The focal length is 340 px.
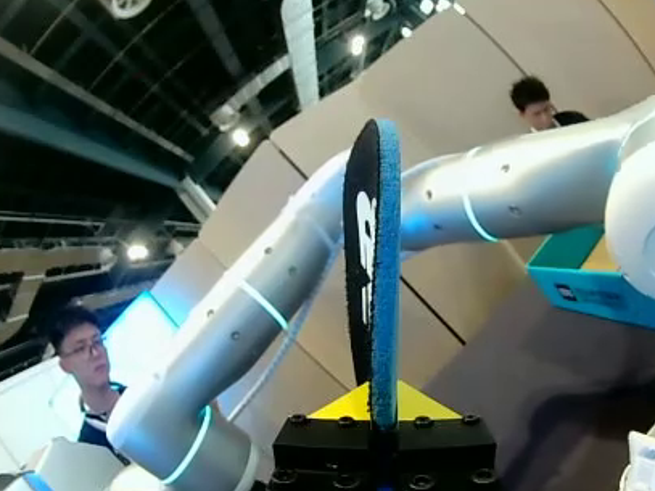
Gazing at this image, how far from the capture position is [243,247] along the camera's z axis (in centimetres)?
193.8

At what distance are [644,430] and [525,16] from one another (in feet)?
7.141

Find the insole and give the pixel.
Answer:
(372, 251)

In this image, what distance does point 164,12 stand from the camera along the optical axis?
3.071 m

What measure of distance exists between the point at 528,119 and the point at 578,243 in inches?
38.96

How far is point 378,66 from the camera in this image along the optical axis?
5.852ft

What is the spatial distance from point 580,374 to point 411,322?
1.253 m

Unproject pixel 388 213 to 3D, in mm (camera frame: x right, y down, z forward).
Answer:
(17, -9, 93)

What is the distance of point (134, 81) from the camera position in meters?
3.766

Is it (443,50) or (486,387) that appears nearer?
(486,387)

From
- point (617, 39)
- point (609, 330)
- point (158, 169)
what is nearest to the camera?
point (609, 330)

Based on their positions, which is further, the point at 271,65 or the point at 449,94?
the point at 271,65

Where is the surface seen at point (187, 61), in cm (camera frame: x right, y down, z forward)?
(-220.4, -270.8, 424.9)

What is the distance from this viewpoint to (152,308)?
1.741 metres

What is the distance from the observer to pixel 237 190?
6.019ft

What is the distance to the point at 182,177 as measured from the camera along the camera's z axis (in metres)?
6.202

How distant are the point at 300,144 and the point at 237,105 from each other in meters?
4.653

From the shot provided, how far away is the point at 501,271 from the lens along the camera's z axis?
1834mm
